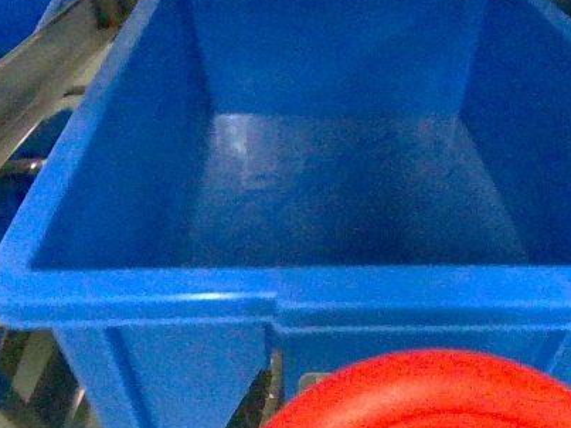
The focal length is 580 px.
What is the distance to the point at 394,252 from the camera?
20.06 inches

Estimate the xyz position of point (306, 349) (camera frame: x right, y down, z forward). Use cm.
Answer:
(0.9, 5.9, 24.3)

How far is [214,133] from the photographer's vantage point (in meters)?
0.666

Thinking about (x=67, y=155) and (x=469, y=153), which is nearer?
(x=67, y=155)

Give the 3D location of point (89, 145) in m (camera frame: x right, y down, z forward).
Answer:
(-0.104, -0.036, 0.316)

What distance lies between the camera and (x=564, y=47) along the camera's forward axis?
44.2cm

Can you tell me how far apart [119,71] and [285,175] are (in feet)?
0.816

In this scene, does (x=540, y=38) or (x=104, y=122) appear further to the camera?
(x=540, y=38)

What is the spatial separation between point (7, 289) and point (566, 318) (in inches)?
8.58

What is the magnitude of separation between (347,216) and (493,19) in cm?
25.8

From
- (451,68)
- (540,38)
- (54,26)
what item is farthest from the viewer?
(54,26)

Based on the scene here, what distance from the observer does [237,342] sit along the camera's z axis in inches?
9.68

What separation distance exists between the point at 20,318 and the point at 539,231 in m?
0.408

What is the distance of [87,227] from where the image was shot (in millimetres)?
298

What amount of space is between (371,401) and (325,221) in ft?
1.538

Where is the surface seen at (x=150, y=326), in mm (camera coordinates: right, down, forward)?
(-57, 48, 243)

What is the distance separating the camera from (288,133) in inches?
26.23

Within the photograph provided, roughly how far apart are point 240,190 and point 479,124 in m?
0.272

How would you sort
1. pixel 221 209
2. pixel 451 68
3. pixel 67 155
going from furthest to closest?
pixel 451 68 > pixel 221 209 > pixel 67 155

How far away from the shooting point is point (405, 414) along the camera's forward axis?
0.077 meters

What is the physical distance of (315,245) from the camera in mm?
519

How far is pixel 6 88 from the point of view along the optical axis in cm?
74.0

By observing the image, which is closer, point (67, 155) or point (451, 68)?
point (67, 155)
